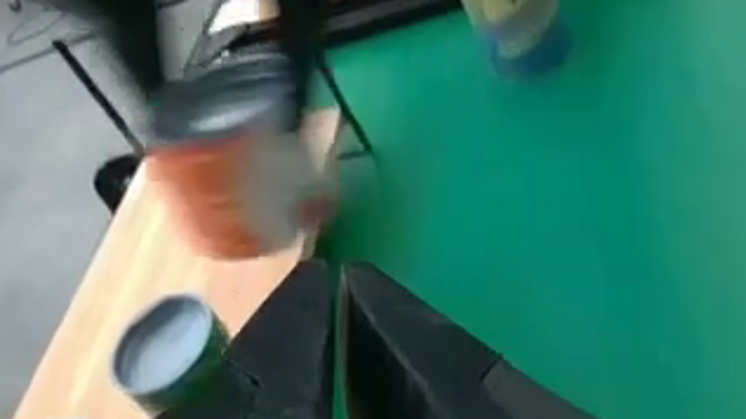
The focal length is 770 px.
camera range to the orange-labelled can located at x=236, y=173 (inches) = 11
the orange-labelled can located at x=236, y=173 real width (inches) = 2
